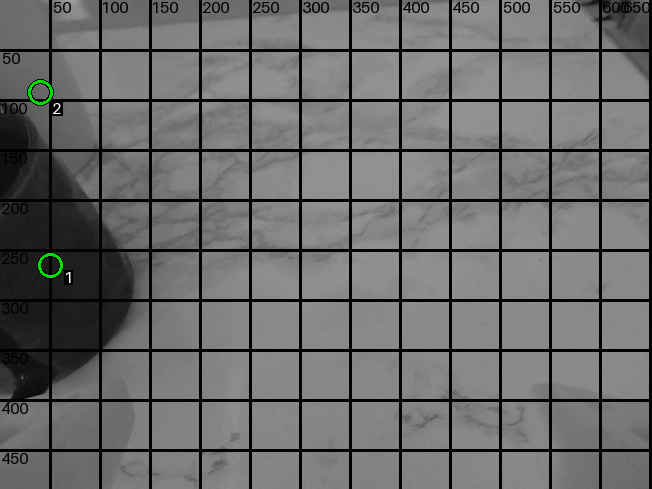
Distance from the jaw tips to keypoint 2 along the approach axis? ~0.143m
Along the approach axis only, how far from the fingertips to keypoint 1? ~0.050m
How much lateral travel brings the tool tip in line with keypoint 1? Left 0.095m
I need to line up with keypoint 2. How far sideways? Left 0.145m
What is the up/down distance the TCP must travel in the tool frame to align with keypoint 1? Up 0.010m
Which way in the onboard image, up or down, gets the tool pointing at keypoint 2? Up
